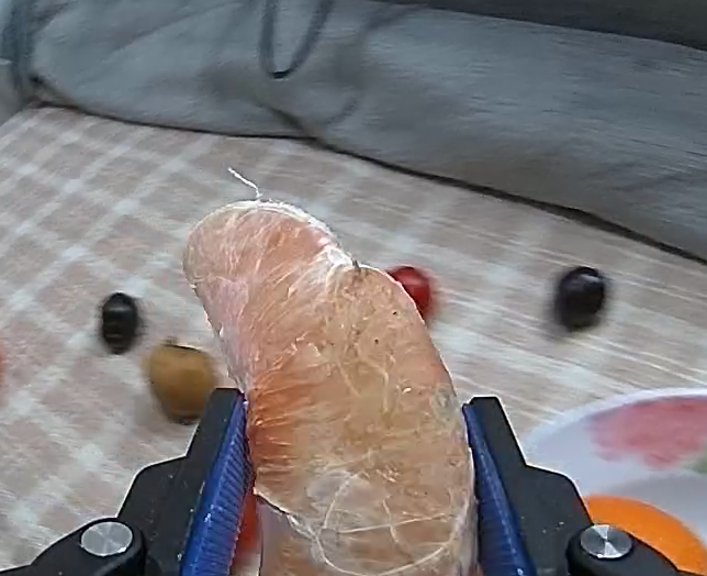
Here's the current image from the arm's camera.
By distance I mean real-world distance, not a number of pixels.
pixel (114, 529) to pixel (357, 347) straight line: 49 millimeters
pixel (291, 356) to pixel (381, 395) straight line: 18 millimeters
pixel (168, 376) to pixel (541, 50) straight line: 213 millimeters
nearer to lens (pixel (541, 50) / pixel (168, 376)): Pixel (168, 376)
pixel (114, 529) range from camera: 79 millimeters
